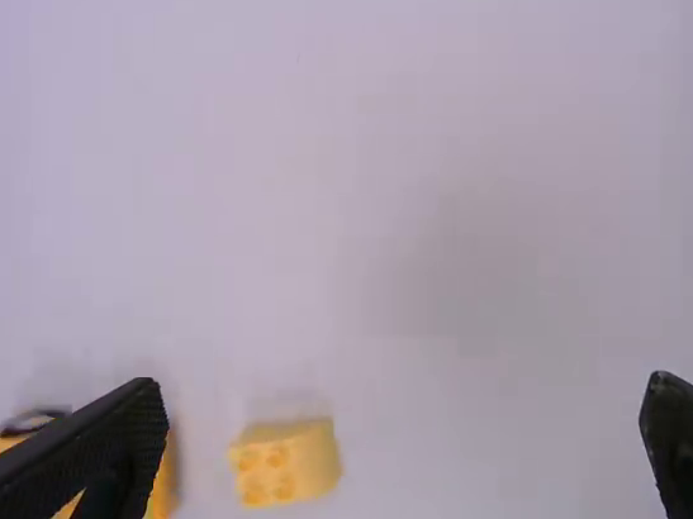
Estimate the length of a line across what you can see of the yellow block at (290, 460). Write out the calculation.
Physical size ~ 5.0 cm
Endpoints: (236, 470), (337, 453)
Size in the image = sqrt((337 - 236)**2 + (470 - 453)**2) = 102 px
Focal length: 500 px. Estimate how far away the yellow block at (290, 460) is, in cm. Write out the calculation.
Distance from the camera = focal length * physical size / size in the image = 500 * 5.0 / 102 = 24.5 cm
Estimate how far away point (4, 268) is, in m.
0.268
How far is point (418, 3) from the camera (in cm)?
24.9
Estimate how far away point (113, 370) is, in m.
0.265
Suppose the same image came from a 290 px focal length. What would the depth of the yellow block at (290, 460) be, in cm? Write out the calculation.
Distance from the camera = focal length * physical size / size in the image = 290 * 5.0 / 102 = 14.2 cm
